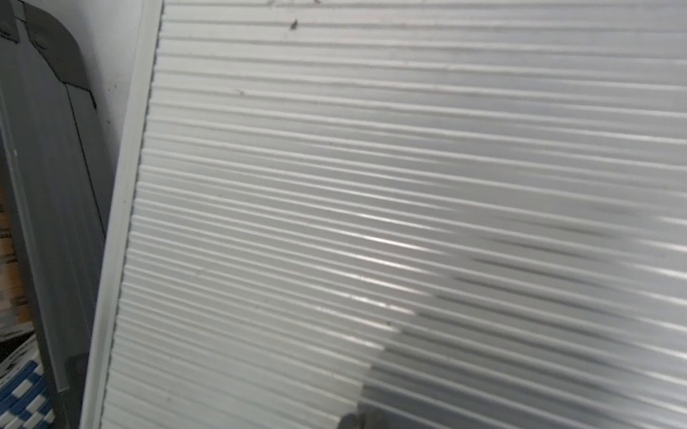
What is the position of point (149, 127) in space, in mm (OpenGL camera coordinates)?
(-57, 24, -123)

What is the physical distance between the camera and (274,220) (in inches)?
4.26

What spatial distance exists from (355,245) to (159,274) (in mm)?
61

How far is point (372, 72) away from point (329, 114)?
0.048 feet

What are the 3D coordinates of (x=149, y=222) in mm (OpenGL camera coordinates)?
(-57, -2, -122)

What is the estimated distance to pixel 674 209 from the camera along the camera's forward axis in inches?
2.91

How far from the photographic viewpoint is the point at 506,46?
87 millimetres

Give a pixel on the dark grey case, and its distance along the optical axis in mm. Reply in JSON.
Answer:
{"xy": [43, 130], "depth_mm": 185}

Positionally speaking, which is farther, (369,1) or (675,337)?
(369,1)

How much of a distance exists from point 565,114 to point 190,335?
0.110 metres

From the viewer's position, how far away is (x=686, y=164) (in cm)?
7.3

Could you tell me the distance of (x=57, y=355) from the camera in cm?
15.6

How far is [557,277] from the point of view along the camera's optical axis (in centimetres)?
8.2

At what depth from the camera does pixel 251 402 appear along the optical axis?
11.0 cm

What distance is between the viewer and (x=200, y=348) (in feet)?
0.380

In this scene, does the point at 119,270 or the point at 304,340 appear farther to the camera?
the point at 119,270

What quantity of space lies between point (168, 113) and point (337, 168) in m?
0.055

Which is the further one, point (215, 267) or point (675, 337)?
point (215, 267)
